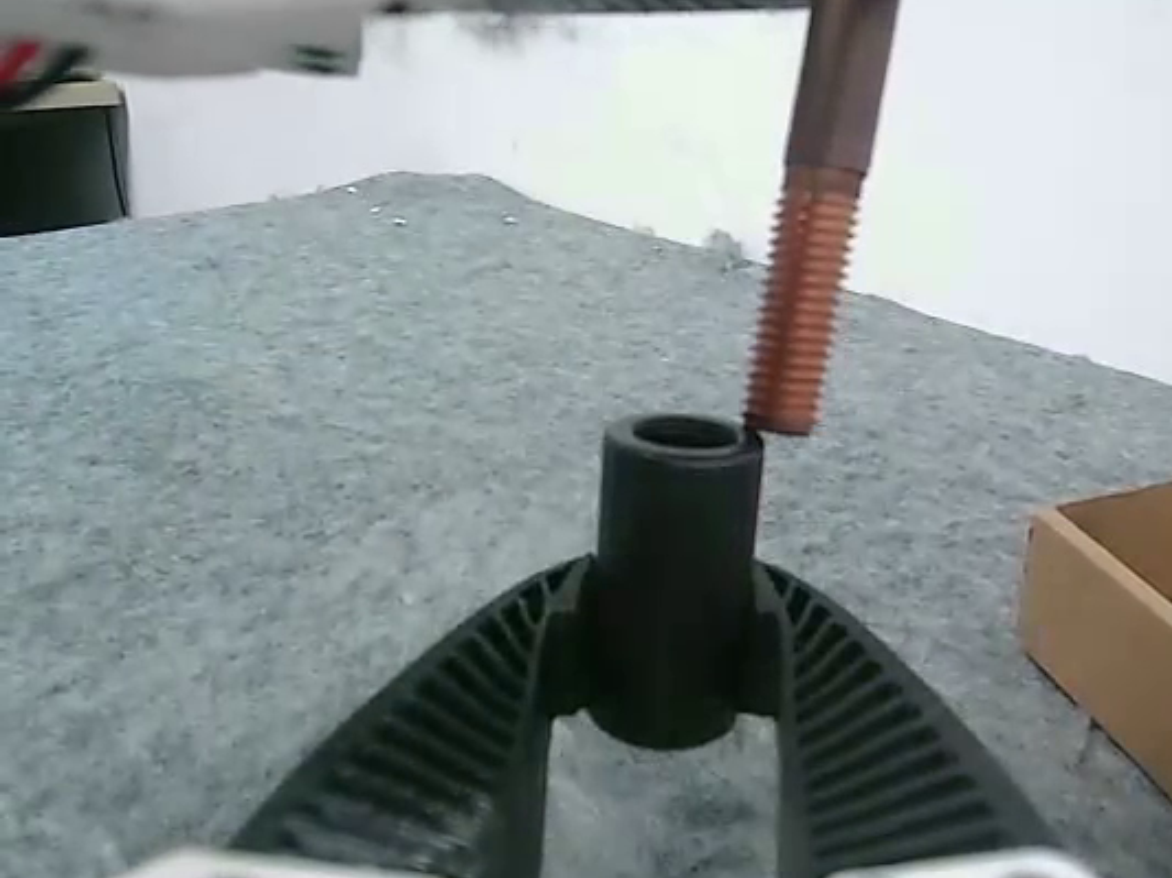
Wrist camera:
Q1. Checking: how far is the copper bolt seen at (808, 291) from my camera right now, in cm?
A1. Approximately 11.1 cm.

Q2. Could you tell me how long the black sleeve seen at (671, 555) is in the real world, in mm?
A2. Approximately 39 mm.

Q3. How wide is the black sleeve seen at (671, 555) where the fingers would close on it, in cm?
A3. Approximately 1.9 cm.

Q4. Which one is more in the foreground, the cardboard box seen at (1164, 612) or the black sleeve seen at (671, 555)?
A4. The black sleeve.

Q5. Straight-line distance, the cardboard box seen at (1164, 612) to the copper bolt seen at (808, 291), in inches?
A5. Approximately 5.0 in.

